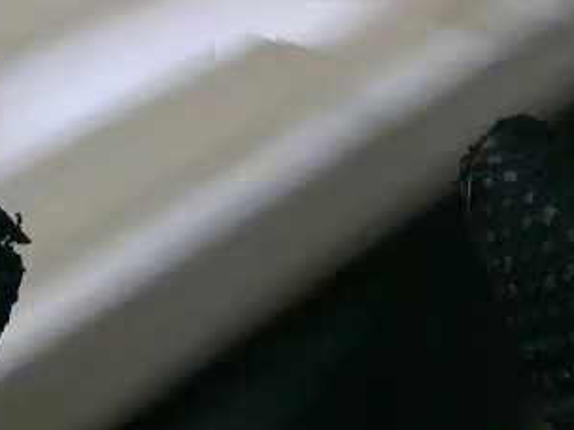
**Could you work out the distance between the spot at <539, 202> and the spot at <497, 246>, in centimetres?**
0.8 cm

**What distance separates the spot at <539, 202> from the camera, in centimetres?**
8.7 cm

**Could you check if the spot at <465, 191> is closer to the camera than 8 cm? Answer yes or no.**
no

